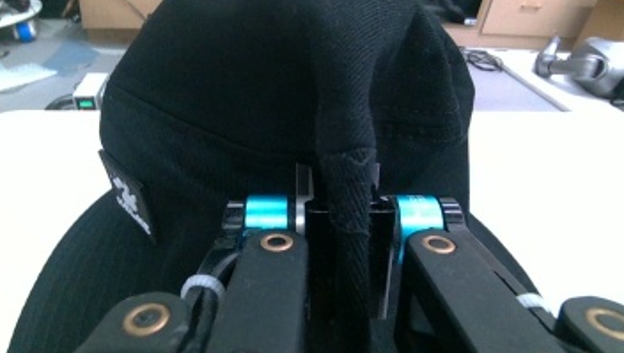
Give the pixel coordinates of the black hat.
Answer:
(275, 86)

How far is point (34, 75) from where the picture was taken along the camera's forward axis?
1.79 m

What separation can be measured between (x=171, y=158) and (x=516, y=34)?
326.8cm

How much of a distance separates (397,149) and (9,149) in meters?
0.32

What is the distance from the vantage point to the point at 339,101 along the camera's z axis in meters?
0.08

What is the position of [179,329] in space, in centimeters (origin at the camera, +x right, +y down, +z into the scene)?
(-1.9, 2.2, 5.5)

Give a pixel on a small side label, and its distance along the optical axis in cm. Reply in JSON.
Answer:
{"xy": [130, 196], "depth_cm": 12.8}

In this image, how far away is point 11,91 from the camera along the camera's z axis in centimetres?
165.3

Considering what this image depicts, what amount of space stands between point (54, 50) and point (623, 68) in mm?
3046

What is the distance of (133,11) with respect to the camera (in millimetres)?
2092

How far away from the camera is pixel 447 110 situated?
0.365 feet

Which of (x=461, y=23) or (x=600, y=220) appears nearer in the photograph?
(x=600, y=220)

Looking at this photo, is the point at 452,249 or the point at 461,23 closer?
the point at 452,249

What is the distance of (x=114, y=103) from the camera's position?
4.43 inches

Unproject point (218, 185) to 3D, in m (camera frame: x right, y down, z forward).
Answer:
(-0.026, 0.002, 0.108)

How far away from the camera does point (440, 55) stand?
3.95 inches

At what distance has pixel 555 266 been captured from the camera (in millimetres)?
240

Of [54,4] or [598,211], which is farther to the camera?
[54,4]

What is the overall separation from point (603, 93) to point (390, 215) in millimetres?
2611
